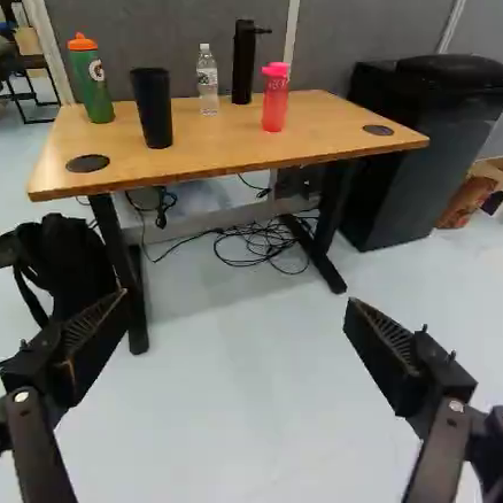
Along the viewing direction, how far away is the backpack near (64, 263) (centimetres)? The backpack near (64, 263) has a depth from the camera of 95.7 cm.
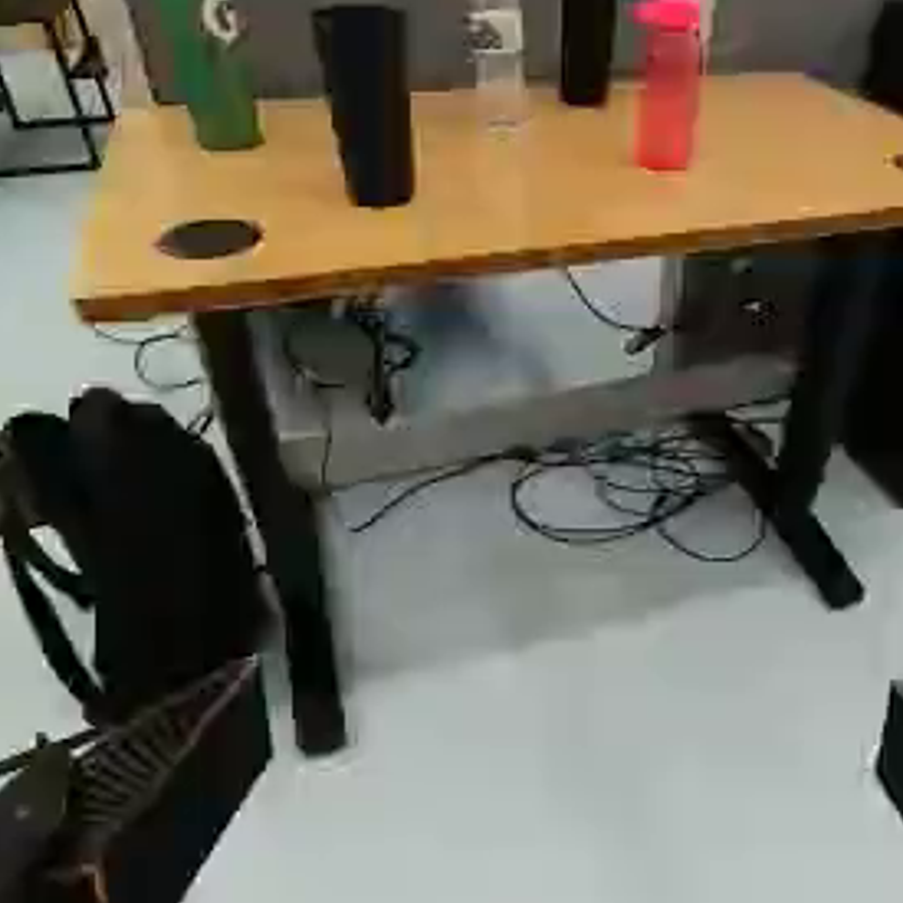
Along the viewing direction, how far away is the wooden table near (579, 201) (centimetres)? The wooden table near (579, 201) has a depth from the camera of 90.0 cm.
